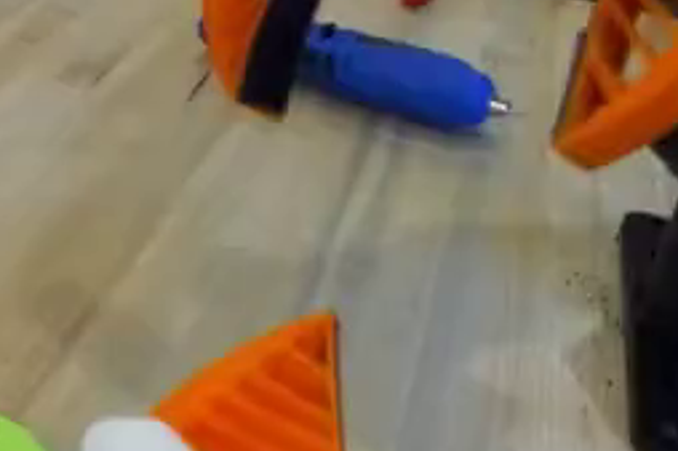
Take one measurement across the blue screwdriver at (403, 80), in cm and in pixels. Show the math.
Actual size ≈ 4.7 cm
Opposite edges: (392, 117), (414, 45)
Size in pixels = √((414 − 392)² + (117 − 45)²) = 75 px
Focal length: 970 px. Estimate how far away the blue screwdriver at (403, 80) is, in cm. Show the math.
Depth = focal length × actual size ÷ size in pixels = 970 × 4.7 ÷ 75 = 60.8 cm
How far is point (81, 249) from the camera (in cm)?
48.0
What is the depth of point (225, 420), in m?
0.160
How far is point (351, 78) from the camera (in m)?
0.628
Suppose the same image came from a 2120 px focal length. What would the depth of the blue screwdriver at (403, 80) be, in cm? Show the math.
Depth = focal length × actual size ÷ size in pixels = 2120 × 4.7 ÷ 75 = 132.9 cm
